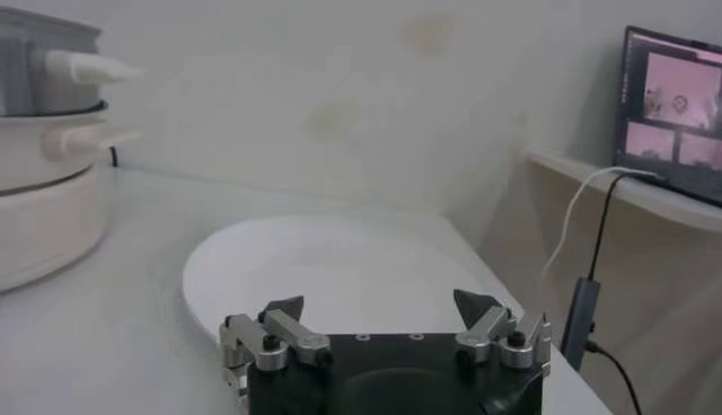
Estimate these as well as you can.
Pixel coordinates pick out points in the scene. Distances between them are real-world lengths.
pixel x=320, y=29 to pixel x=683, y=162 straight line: 687 millimetres
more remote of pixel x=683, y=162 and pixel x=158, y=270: pixel x=683, y=162
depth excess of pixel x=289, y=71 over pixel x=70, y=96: 323 millimetres
